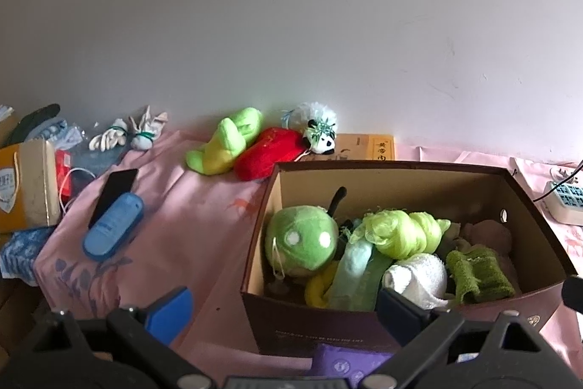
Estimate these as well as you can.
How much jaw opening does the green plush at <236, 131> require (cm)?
approx. 6 centimeters
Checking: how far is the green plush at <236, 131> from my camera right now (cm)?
approx. 58 centimeters
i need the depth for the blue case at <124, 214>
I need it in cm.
approx. 50 centimeters
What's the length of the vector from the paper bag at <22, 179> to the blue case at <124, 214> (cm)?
approx. 30 centimeters
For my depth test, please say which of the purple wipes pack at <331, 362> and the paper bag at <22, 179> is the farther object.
the paper bag
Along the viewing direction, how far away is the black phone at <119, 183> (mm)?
approx. 596 millimeters
